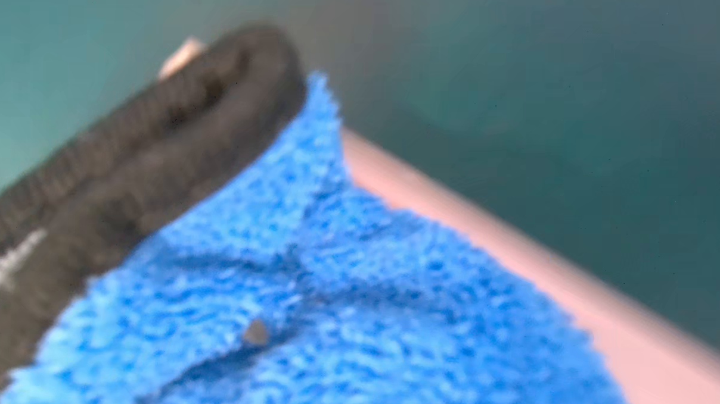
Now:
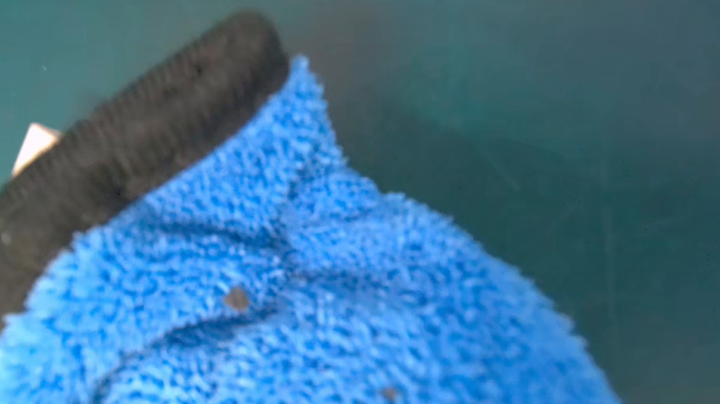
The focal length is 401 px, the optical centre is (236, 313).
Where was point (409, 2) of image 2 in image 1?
out of view
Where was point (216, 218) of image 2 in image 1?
moved
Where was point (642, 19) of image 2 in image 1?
out of view
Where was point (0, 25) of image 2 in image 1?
out of view
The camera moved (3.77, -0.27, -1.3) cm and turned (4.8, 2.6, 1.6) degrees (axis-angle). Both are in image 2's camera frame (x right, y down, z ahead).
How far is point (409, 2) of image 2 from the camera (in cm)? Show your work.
Match in image 1: out of view, so can't triangulate
Estimated depth ≈ 8.8 cm
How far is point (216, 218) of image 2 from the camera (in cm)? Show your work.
Match in image 1: it moved, so can't triangulate
Estimated depth ≈ 6.6 cm
